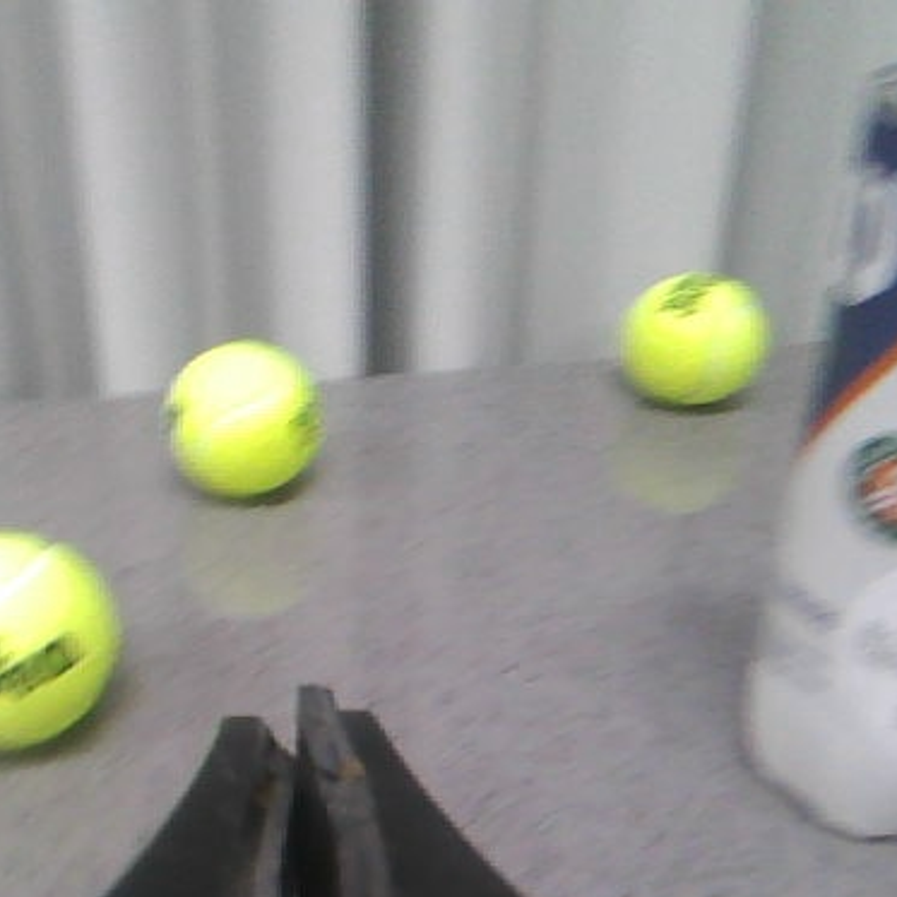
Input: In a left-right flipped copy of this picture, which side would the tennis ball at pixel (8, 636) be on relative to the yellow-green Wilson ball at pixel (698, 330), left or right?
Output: right
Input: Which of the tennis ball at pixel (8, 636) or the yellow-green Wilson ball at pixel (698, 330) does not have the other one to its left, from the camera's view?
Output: the tennis ball
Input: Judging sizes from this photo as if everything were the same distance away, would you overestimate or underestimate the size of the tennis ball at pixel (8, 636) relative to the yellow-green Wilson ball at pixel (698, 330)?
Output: overestimate
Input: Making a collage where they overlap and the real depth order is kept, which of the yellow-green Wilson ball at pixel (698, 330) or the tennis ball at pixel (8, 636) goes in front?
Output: the tennis ball
